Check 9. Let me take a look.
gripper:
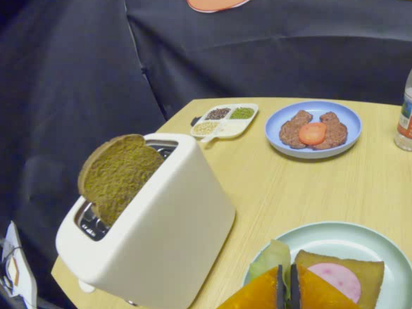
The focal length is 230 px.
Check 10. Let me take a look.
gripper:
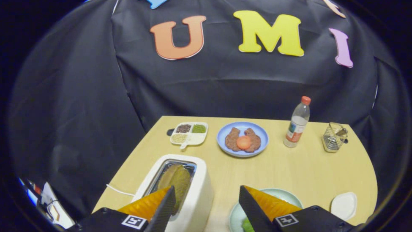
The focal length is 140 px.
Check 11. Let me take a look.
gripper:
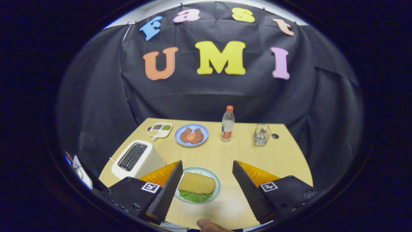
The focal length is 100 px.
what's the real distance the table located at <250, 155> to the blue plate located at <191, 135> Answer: about 0.360 meters
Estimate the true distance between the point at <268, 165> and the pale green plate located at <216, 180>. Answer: about 0.267 meters
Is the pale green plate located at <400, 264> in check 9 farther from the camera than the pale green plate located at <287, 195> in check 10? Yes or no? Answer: no
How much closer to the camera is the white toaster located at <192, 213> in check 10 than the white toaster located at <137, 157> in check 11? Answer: 0.125 meters
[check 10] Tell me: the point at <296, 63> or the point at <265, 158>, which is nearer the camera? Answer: the point at <265, 158>
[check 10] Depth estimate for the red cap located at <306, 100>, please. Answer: about 0.363 meters
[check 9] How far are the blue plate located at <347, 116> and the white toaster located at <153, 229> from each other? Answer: about 0.478 meters
